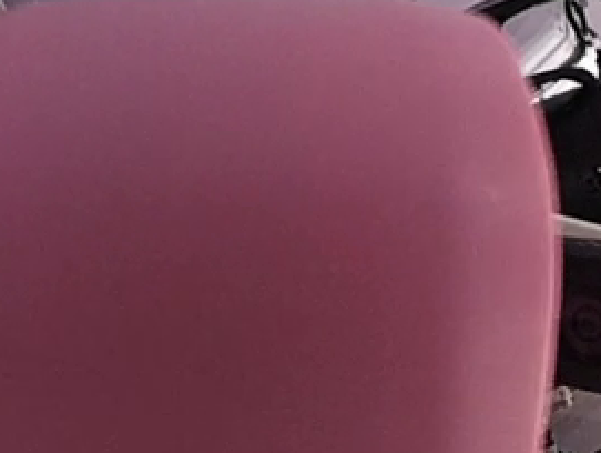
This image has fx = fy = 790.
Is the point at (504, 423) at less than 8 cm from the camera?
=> yes
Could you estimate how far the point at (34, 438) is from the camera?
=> I'd estimate 4.1 cm.
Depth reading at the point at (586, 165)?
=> Somewhere near 26.9 cm.
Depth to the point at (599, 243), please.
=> The point at (599, 243) sits about 18.0 cm away.
